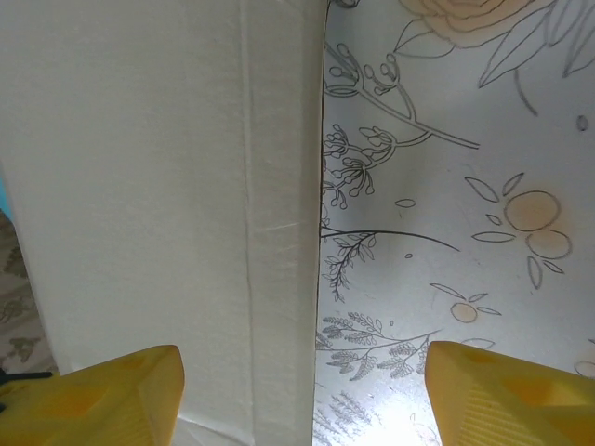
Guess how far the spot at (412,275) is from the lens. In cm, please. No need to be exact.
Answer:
13cm.
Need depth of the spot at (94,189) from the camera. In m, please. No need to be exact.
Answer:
About 0.16m from the camera.
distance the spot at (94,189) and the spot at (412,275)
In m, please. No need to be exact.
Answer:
The distance is about 0.14m.
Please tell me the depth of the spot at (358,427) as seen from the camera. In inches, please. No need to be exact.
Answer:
It's 8in away.
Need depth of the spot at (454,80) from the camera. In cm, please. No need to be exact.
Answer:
About 9cm from the camera.
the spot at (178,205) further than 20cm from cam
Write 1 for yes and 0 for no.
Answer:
0
